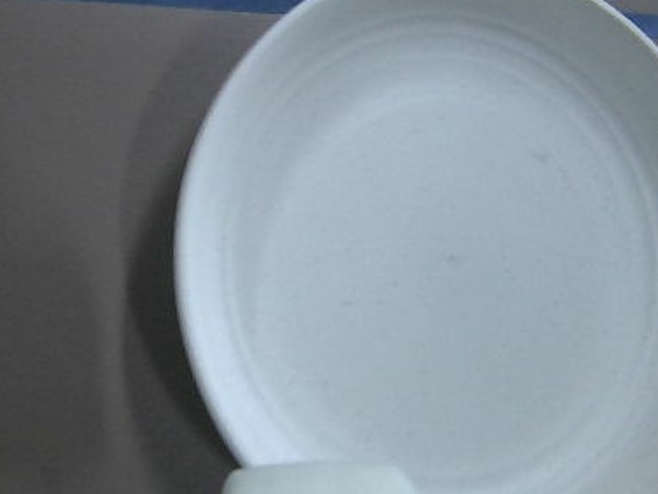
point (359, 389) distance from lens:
0.275 meters
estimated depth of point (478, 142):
0.300 meters
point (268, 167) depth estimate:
0.270 meters
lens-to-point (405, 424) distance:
0.278 meters
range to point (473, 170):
0.298 meters
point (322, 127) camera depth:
0.280 meters
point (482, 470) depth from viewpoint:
0.284 meters
